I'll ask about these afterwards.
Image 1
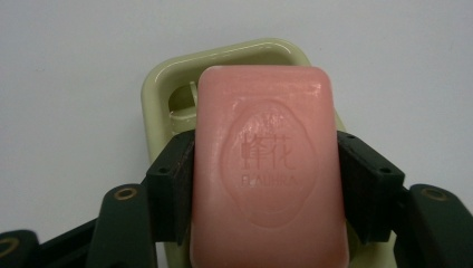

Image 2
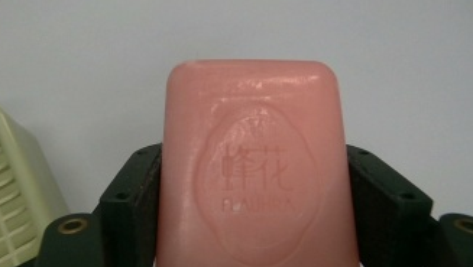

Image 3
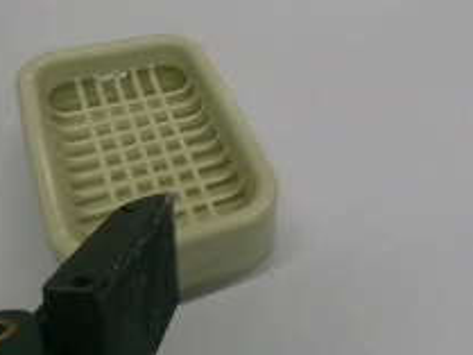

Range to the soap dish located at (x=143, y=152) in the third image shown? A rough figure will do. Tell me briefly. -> Approximately 22 centimeters.
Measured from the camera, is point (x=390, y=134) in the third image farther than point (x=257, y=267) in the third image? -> yes
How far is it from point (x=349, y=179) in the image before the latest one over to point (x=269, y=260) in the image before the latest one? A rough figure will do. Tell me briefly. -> 3 centimeters or so.
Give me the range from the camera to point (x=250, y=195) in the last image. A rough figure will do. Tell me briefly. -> Depth: 20 centimeters.
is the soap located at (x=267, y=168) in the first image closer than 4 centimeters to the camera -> no
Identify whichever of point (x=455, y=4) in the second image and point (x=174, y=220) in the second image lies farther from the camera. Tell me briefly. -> I think point (x=455, y=4) in the second image.
